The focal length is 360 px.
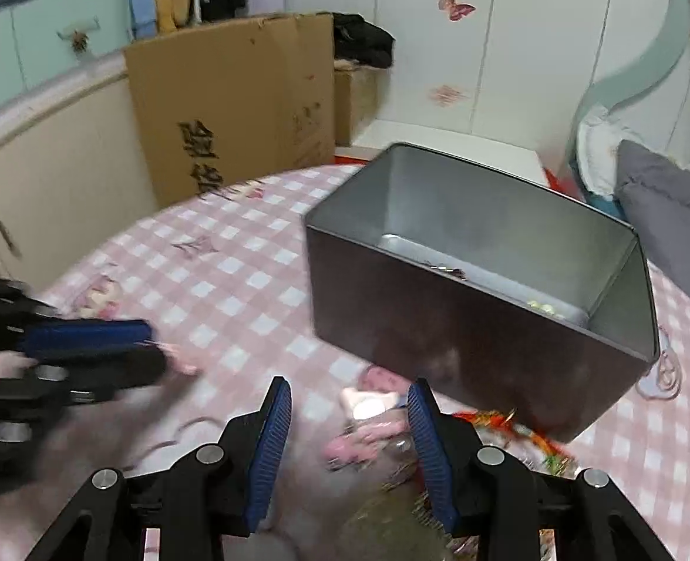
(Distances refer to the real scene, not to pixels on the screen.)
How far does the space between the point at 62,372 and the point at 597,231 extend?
23.8 cm

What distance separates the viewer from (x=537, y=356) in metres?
0.112

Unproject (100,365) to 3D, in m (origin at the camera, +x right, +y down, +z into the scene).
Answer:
(-0.081, 0.027, 0.098)

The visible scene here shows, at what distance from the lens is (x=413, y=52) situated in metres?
1.089

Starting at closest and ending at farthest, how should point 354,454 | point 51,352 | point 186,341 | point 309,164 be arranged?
point 51,352 < point 354,454 < point 186,341 < point 309,164

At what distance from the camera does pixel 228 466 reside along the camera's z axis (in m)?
0.069

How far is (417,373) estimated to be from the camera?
155 millimetres

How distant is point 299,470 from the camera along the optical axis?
0.426ft

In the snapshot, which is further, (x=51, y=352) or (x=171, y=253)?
(x=171, y=253)

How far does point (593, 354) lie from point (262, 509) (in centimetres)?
10.9

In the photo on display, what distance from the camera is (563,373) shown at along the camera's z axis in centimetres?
11.0

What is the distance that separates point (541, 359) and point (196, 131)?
0.849 m

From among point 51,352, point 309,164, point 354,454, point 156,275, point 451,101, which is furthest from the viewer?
point 451,101

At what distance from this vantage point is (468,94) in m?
1.132

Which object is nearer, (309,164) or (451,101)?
(309,164)

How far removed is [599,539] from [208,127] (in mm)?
872

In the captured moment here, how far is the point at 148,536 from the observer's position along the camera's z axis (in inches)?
4.02

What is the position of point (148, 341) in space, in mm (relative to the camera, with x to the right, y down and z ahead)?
(-77, 23, 127)

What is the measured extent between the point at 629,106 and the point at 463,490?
1444 mm

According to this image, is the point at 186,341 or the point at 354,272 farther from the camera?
the point at 186,341

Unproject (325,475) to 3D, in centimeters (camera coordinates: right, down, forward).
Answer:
(-0.8, 7.7, 12.9)

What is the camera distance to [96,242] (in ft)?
2.623

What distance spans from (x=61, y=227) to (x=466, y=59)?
132.3 centimetres
